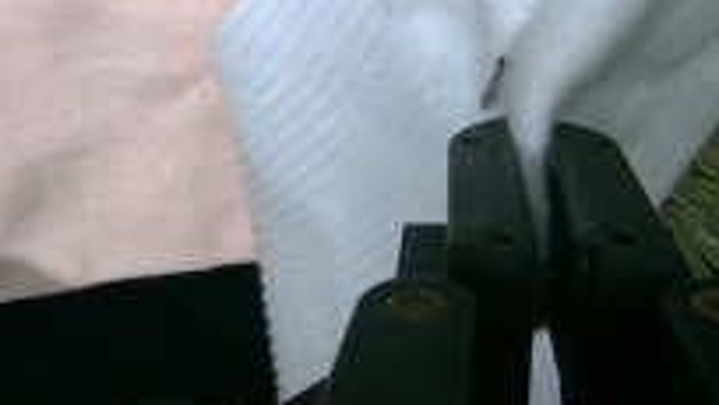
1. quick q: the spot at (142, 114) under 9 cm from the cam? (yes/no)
No
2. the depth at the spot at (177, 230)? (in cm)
17.5 cm
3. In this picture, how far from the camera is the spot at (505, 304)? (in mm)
78 mm
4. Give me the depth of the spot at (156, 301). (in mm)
187 mm
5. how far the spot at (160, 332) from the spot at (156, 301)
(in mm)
8 mm
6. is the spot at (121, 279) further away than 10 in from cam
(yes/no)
No
